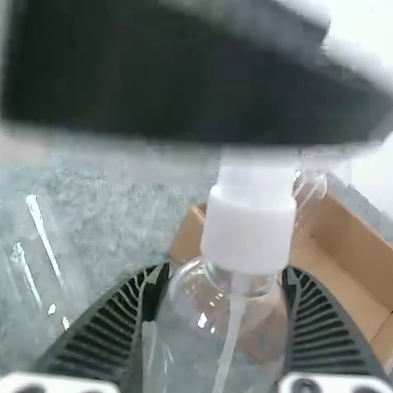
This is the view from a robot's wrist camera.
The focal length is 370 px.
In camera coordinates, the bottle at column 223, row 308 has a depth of 0.105 m.
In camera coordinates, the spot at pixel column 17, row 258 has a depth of 0.246 m.
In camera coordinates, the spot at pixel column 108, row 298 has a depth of 0.105 m.
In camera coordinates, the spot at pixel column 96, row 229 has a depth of 0.284 m.
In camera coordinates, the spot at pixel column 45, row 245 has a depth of 0.260 m.
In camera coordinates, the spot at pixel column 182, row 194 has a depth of 0.349 m.
